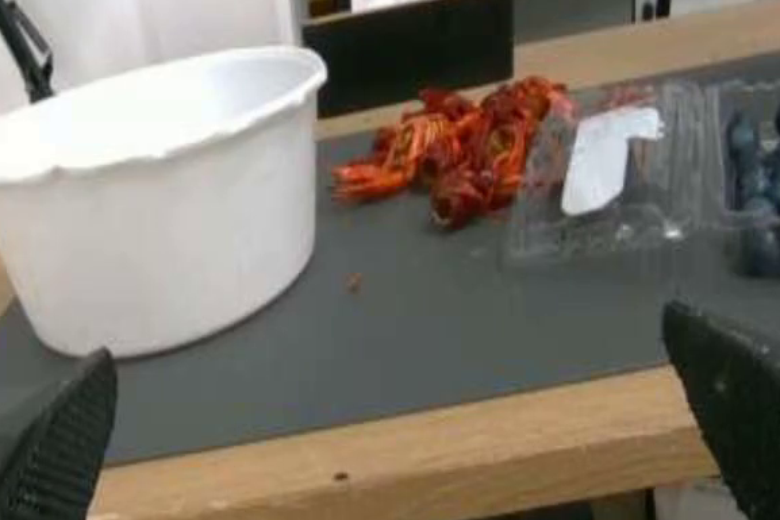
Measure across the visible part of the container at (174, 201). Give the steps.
Real size ~ 17.8 cm
Opposite edges: (0, 256), (314, 158)
Apparent size = sqrt((314 - 0)**2 + (256 - 158)**2) = 329 px
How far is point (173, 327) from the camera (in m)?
0.36
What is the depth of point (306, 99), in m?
0.36
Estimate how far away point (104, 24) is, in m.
0.83
